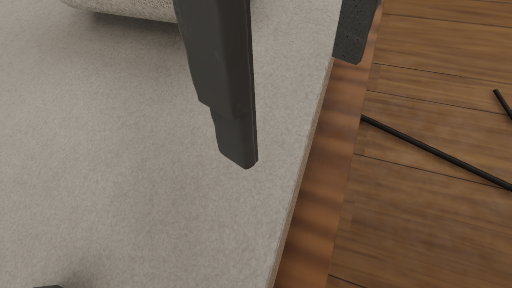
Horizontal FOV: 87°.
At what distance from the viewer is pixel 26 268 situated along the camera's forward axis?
0.288 metres

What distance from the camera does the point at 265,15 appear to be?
38.5 centimetres

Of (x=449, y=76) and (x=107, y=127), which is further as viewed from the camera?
(x=449, y=76)

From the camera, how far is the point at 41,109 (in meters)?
0.374

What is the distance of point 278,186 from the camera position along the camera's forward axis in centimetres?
28.5

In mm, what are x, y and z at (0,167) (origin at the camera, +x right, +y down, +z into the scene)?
(-328, 30, 345)

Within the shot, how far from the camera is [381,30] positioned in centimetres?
126.5

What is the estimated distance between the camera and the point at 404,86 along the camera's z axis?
1.135 metres

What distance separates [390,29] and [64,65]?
52.11 inches

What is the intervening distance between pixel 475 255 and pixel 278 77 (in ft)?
3.162

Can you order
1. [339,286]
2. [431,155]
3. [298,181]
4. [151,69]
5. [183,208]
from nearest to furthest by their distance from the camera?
[183,208] → [298,181] → [151,69] → [339,286] → [431,155]

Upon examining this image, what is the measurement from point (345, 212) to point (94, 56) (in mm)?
886

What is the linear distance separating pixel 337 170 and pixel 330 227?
85mm

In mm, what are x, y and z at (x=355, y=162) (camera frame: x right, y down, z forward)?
(384, 71, 1037)

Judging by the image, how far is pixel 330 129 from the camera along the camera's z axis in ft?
1.433

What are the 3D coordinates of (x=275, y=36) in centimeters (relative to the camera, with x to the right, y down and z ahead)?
(2.7, -14.7, 36.7)

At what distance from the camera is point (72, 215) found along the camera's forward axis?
1.001 feet

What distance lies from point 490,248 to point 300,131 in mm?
966

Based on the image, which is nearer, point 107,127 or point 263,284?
point 263,284

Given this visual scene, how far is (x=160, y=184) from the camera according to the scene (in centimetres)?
30.5

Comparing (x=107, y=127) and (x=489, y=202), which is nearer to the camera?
(x=107, y=127)

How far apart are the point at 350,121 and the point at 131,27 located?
0.375 metres

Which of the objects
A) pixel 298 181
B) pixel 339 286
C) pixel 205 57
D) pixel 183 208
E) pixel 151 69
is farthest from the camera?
pixel 339 286
